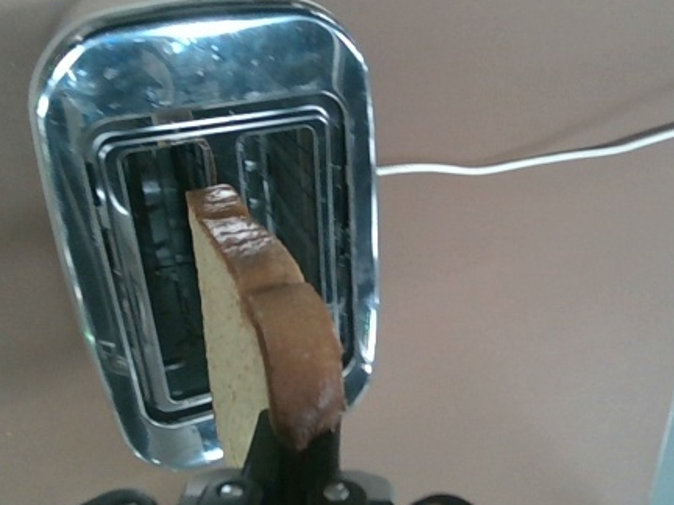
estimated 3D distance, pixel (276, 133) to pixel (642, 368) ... 0.670 m
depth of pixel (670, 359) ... 0.796 m
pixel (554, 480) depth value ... 0.817 m
